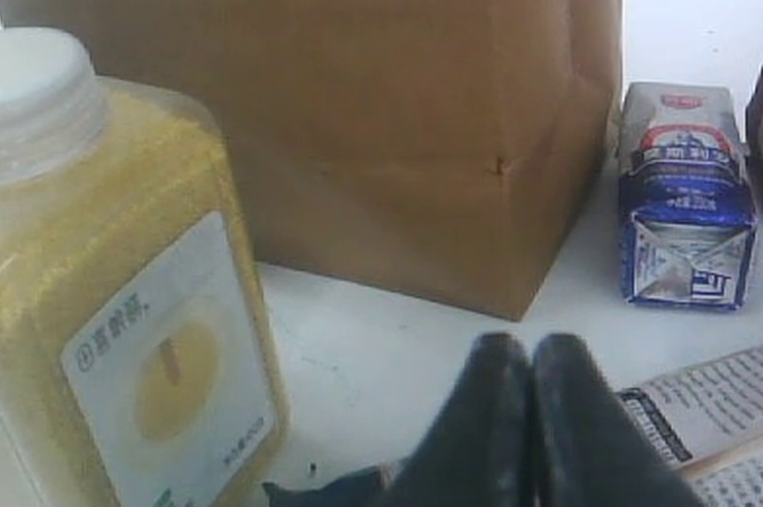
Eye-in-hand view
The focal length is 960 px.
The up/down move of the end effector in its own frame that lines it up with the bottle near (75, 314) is 41 millimeters down.
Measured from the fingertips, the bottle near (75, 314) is 144 millimeters away.
